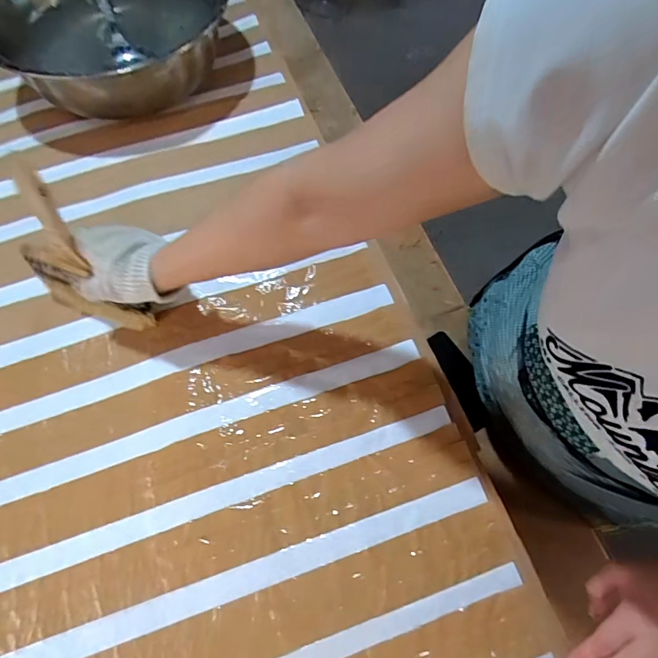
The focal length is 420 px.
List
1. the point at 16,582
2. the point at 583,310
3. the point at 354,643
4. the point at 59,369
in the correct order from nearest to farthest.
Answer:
the point at 583,310
the point at 354,643
the point at 16,582
the point at 59,369

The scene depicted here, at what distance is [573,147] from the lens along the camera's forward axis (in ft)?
0.598

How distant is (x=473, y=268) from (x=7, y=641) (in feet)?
3.075

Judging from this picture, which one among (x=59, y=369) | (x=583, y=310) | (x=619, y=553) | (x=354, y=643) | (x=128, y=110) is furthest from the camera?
(x=128, y=110)

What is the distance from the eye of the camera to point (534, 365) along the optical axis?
0.400 meters

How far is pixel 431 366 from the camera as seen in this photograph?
1.700ft

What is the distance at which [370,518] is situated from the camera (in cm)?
44.3

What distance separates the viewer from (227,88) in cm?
74.8

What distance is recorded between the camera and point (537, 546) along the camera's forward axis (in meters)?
0.592

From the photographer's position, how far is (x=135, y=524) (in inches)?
17.94

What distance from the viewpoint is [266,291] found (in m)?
0.568

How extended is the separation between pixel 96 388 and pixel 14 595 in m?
0.226

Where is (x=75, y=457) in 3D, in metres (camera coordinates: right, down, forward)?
(-0.293, 0.150, 0.491)

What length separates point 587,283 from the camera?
22.8 cm

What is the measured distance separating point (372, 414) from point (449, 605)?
0.206 metres

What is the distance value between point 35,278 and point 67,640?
1.406 ft

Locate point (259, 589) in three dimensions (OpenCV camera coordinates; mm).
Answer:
(-69, 262, 414)

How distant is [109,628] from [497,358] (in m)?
0.511

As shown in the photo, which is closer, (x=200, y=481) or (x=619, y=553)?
(x=200, y=481)

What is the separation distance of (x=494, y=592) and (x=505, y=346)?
263 millimetres

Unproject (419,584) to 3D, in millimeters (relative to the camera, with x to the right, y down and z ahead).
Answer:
(92, 259, 413)

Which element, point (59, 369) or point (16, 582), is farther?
point (59, 369)
